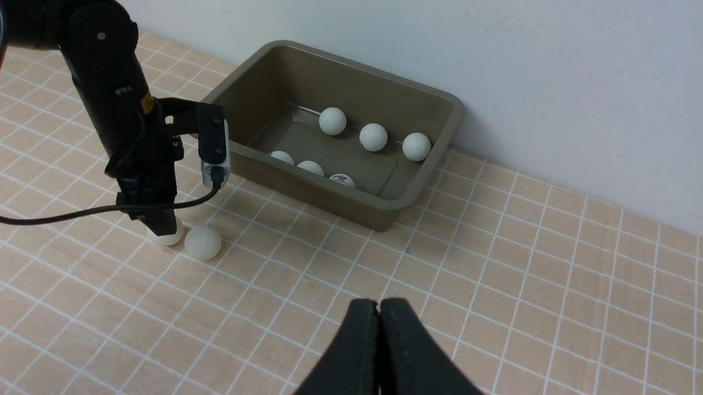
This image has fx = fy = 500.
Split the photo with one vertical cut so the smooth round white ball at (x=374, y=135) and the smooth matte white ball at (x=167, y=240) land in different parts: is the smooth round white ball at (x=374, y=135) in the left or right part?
right
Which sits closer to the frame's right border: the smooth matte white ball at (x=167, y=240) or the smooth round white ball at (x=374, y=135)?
the smooth round white ball
